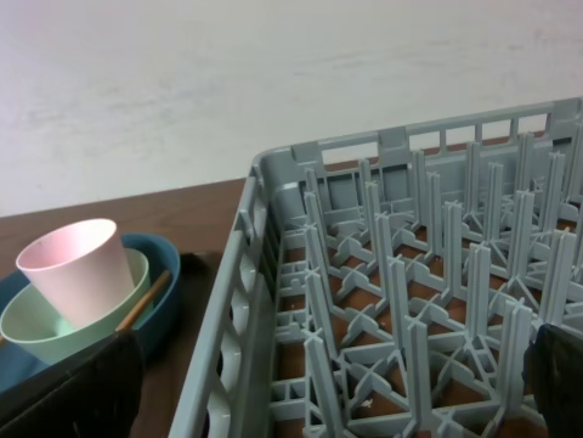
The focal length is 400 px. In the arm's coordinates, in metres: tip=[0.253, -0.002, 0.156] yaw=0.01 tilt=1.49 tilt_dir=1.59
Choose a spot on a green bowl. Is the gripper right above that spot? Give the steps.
Green bowl: at (34, 327)
Where the gripper would land: below the picture
Error right in the picture ≈ -0.285 m
Error up in the picture ≈ 0.183 m
Picture right, in the arm's axes = (cos(yaw), sin(yaw)) = (cos(0.01), sin(0.01)) = (1.000, 0.010)
Picture up, in the arm's axes = (-sin(yaw), cos(yaw)) = (-0.010, 1.000)
Move = error right × picture right + error up × picture up = -0.285 × (1.000, 0.010) + 0.183 × (-0.010, 1.000) = (-0.287, 0.180) m
Target = tip + move = (0.253, -0.002) + (-0.287, 0.180) = (-0.034, 0.178) m
Length of the move = √((-0.287)² + 0.180²) = 0.339 m
Lined up (within 0.02 m)? 0.339 ≥ 0.02, so no
